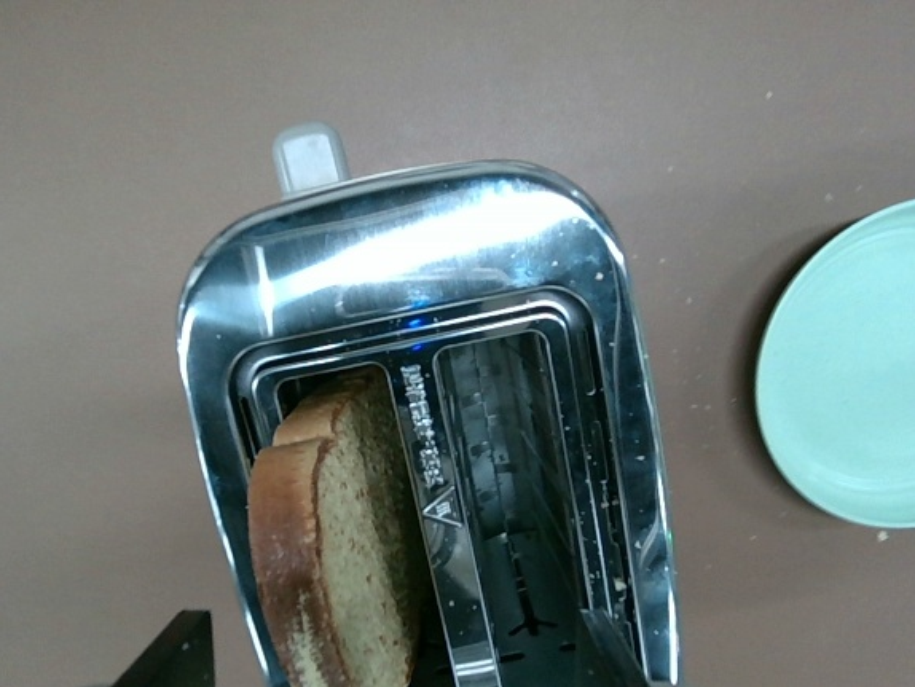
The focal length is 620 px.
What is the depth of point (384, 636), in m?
0.21
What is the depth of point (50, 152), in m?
0.36
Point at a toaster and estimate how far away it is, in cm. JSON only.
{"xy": [471, 279], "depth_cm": 19.0}
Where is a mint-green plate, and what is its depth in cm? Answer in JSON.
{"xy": [850, 351], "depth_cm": 37.6}
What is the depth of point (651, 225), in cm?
36.9
